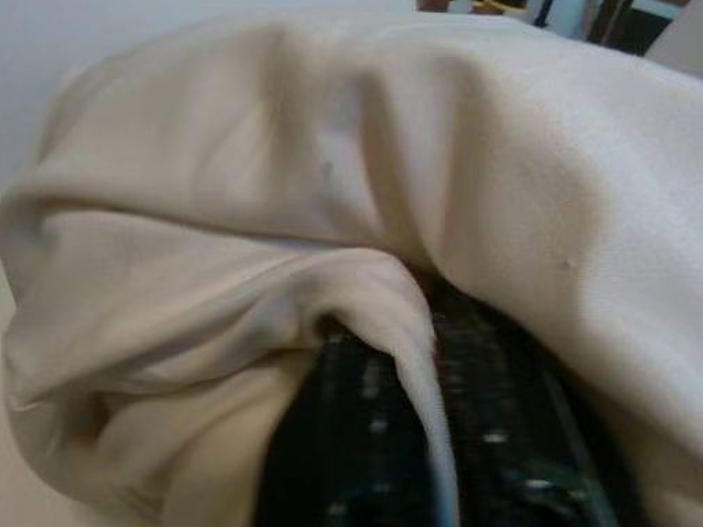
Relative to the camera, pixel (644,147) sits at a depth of 3 in.
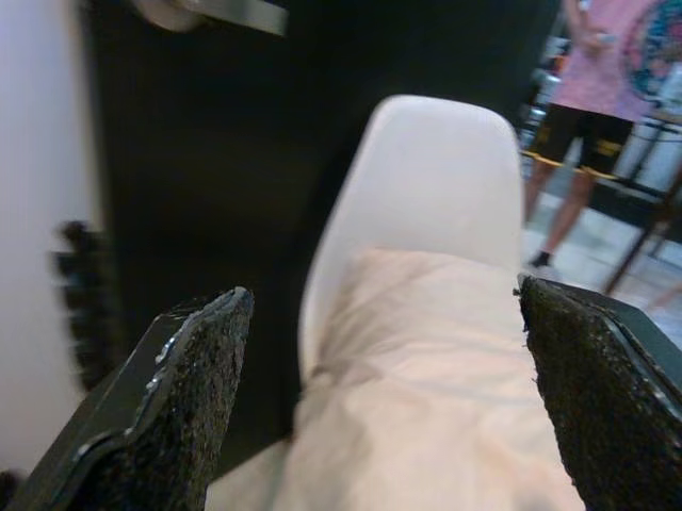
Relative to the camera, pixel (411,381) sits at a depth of 17 in.
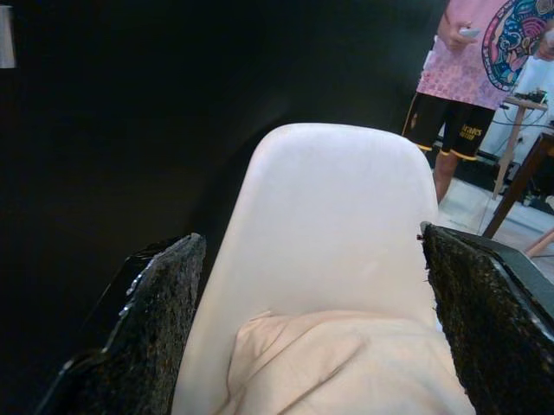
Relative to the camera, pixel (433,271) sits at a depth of 4 in.
